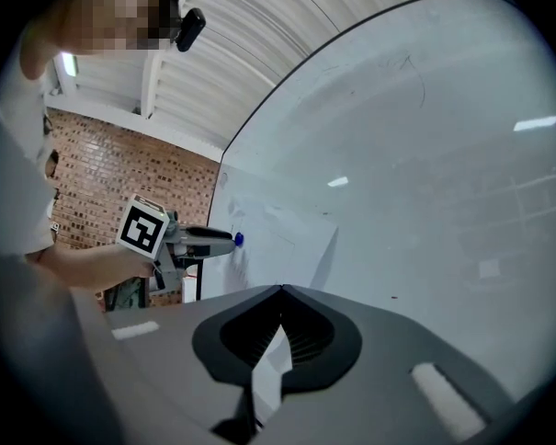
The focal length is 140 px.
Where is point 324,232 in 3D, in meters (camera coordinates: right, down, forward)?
(0.048, 0.010, 0.137)

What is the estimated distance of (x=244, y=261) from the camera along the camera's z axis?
0.836 ft

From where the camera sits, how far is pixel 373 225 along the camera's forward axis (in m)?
0.10

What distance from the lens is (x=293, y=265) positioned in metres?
0.16

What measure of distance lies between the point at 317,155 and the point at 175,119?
244.3 centimetres

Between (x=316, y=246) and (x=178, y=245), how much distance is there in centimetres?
20.8

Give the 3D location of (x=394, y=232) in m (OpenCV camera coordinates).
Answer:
(0.088, 0.008, 0.087)

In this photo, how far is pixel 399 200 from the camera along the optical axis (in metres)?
0.09

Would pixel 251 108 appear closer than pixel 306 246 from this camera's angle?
No

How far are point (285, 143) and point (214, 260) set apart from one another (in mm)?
388

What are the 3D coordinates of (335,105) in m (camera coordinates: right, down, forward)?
(0.079, -0.162, 0.148)

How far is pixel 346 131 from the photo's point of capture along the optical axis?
0.432 ft

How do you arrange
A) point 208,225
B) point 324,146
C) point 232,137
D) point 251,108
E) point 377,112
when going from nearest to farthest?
point 377,112, point 324,146, point 208,225, point 251,108, point 232,137

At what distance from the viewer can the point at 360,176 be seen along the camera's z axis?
11.5cm

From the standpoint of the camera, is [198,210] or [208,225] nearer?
[208,225]

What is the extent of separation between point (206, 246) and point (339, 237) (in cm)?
21.6

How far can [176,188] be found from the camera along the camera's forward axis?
4.937 ft

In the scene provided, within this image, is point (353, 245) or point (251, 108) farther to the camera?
point (251, 108)

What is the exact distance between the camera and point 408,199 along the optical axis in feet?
0.27

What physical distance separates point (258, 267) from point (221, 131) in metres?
2.25

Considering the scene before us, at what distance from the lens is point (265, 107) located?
0.35 m

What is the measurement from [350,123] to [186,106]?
2202 millimetres

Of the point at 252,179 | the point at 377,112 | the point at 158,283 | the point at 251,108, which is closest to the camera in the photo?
the point at 377,112
